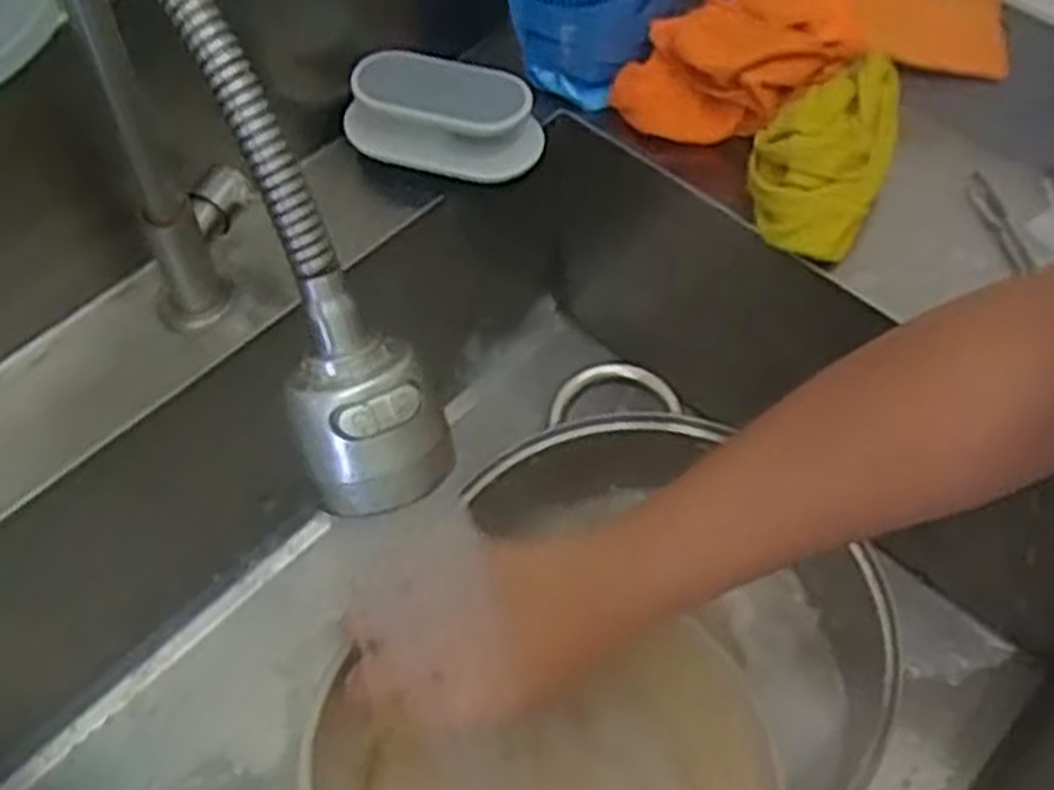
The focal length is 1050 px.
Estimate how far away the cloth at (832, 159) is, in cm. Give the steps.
Opposite edges: (877, 54), (796, 255)
Physical span ≈ 12.5 cm
Span in the image = √((877 - 796)² + (255 - 54)²) = 217 px
Distance from the camera = focal length · physical span / span in the image = 1050 · 12.5 / 217 = 60.5 cm
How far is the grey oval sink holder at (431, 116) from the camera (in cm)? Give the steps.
Opposite edges: (349, 103), (545, 144)
Physical span ≈ 11.3 cm
Span in the image = √((545 - 349)² + (144 - 103)²) = 200 px
Distance from the camera = focal length · physical span / span in the image = 1050 · 11.3 / 200 = 59.3 cm
